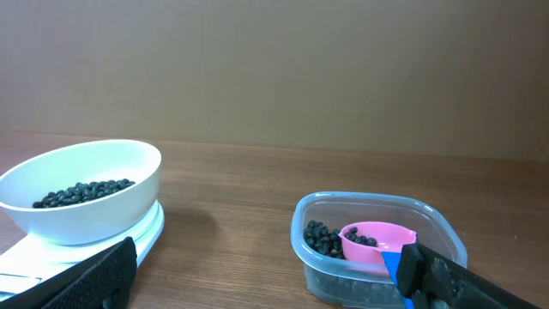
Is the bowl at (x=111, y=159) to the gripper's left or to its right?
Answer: Left.
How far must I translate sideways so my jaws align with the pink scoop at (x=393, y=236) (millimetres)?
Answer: Right by 134 millimetres.
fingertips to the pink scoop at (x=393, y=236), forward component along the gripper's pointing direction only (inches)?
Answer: Around 6.8 inches.
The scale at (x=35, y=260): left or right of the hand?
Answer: Left.
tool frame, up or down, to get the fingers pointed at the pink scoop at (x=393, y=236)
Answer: Down.
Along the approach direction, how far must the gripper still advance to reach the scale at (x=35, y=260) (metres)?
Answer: Around 0.150 metres.
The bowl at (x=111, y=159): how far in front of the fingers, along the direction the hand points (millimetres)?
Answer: Around 285 millimetres.
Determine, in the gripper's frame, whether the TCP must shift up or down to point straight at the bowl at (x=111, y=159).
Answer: Down.
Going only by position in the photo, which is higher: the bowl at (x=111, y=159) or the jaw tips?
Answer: The bowl at (x=111, y=159).
